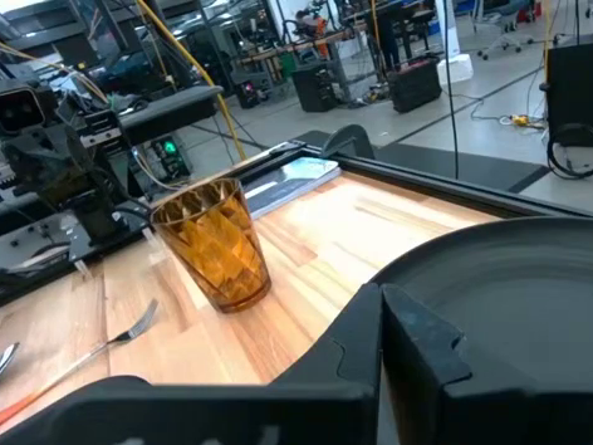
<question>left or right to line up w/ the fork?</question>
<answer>left</answer>
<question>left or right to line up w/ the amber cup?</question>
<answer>left</answer>
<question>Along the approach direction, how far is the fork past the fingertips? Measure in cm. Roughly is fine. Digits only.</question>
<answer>19</answer>
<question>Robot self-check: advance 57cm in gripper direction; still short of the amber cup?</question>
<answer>No</answer>
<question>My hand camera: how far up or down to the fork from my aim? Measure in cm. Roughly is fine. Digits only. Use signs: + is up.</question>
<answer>-23</answer>
